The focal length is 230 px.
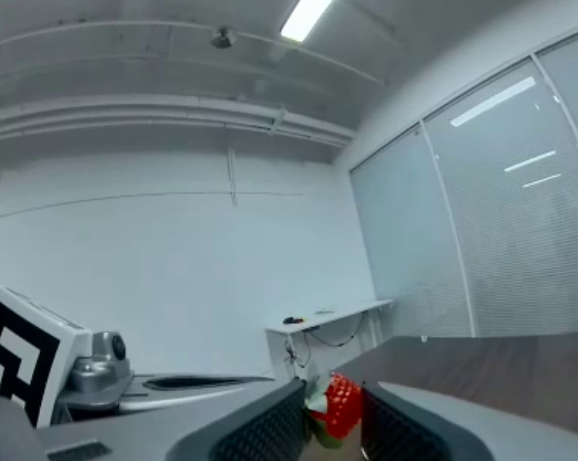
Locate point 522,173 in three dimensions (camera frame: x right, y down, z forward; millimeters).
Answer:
(1470, -457, 1045)

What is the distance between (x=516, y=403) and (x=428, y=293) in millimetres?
1702

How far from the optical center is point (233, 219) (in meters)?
2.235

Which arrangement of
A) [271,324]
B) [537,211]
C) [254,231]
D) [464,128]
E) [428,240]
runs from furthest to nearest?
[254,231] → [271,324] → [428,240] → [464,128] → [537,211]

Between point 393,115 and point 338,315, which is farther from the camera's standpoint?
point 393,115

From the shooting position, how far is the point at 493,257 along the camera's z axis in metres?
1.223

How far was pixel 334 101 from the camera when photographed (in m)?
2.777

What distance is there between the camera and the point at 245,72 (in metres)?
2.397

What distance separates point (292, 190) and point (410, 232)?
131.3cm

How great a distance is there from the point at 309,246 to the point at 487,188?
1695mm

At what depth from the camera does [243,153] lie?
2498 millimetres

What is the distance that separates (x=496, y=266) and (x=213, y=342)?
2.316 m

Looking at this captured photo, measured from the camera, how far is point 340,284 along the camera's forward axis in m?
2.378

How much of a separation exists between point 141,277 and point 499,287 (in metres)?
2.779

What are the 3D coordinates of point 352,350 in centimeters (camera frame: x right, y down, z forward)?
(59.3, 116.6, 198.1)

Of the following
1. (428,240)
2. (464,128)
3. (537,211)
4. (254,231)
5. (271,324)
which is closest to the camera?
(537,211)

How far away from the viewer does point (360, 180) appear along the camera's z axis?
8.188 feet

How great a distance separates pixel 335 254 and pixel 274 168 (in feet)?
3.767

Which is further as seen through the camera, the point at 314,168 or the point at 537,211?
the point at 314,168

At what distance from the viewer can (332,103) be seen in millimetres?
2804

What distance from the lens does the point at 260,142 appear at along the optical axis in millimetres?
2614

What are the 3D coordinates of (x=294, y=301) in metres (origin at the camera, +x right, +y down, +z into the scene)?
(0.039, 0.682, 2.161)

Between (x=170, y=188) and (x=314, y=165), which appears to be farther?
(x=314, y=165)
